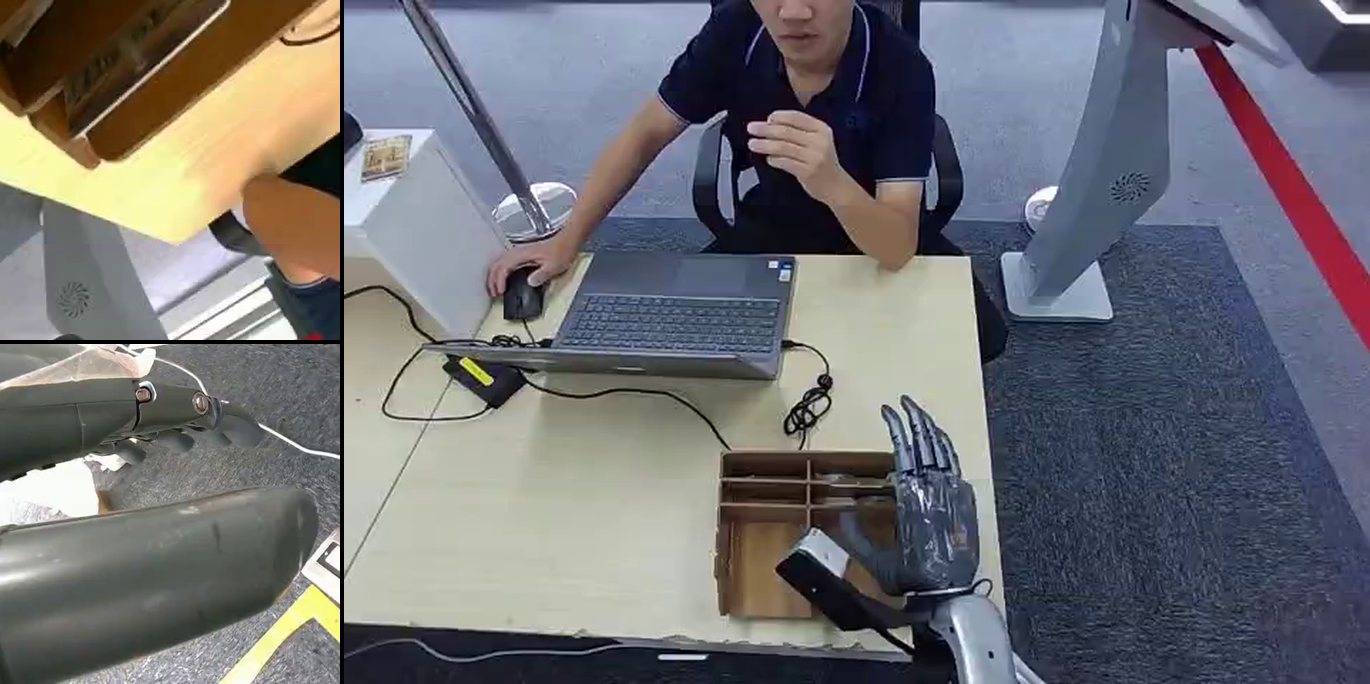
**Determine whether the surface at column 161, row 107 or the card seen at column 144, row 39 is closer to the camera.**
the card seen at column 144, row 39

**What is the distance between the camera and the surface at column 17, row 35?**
17.6 centimeters

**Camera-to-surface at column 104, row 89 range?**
14.5 centimeters

